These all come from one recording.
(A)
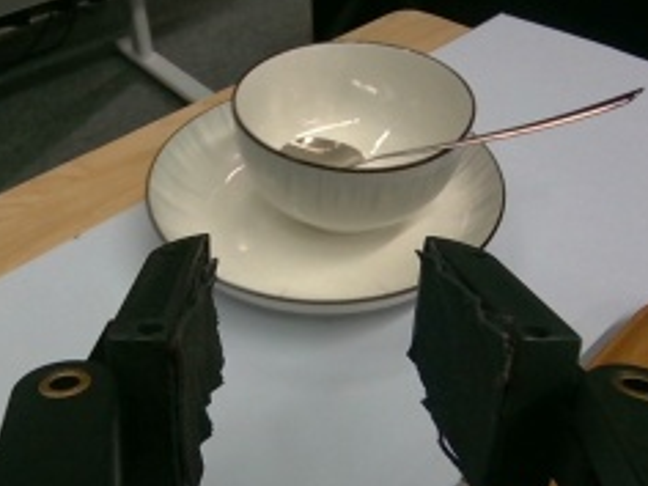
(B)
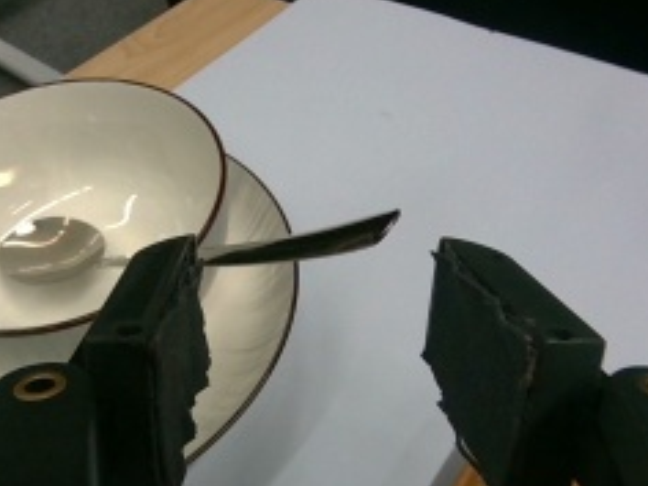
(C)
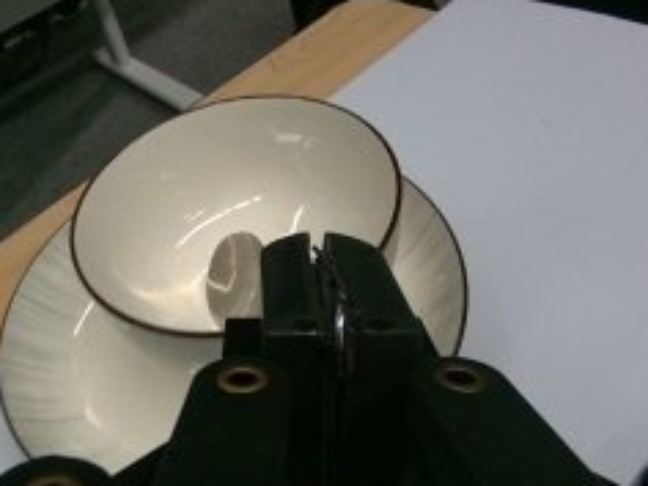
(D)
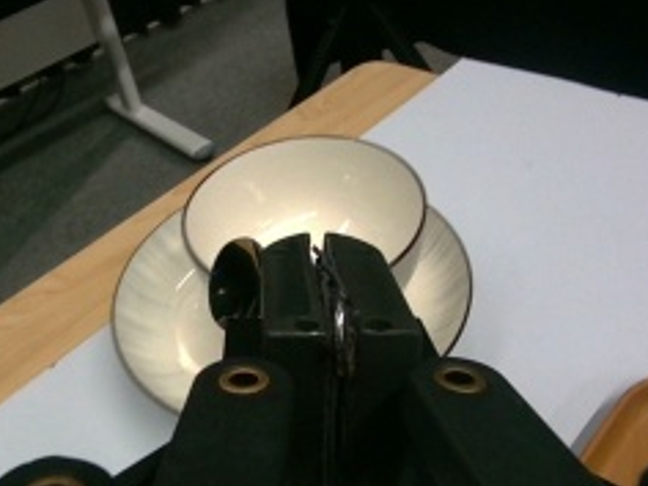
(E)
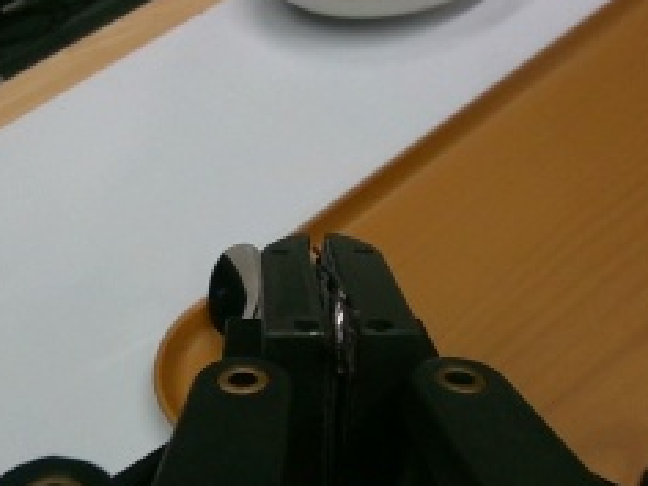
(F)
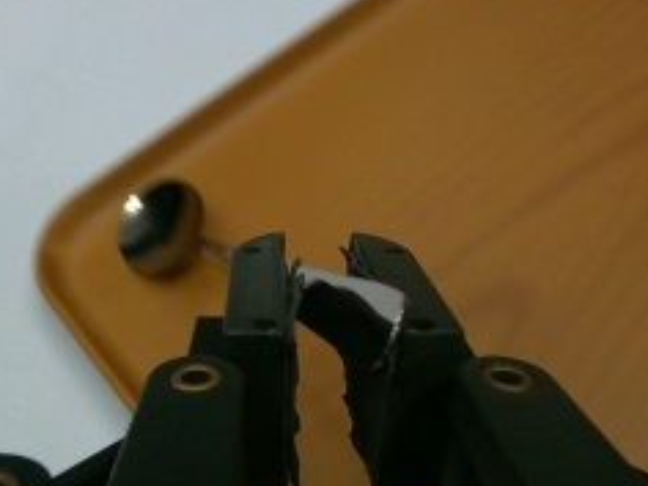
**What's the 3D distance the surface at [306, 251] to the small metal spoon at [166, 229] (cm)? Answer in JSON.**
{"estimate_cm": 4.9}

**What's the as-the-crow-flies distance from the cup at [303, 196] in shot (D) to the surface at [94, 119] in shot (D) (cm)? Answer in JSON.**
{"estimate_cm": 162.4}

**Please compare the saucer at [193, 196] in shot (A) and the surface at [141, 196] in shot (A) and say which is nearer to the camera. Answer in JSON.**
{"estimate": "saucer at [193, 196] in shot (A)"}

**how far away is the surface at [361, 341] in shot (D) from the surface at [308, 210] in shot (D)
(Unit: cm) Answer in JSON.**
{"estimate_cm": 24.3}

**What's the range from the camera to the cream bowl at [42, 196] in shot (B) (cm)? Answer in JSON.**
{"estimate_cm": 21.9}

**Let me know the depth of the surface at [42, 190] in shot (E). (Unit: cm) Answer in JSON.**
{"estimate_cm": 32.3}

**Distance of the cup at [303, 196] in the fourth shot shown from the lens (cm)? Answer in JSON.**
{"estimate_cm": 32.1}

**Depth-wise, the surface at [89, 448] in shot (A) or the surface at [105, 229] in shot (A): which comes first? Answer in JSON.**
{"estimate": "surface at [89, 448] in shot (A)"}

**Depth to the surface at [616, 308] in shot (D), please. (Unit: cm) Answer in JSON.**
{"estimate_cm": 31.0}

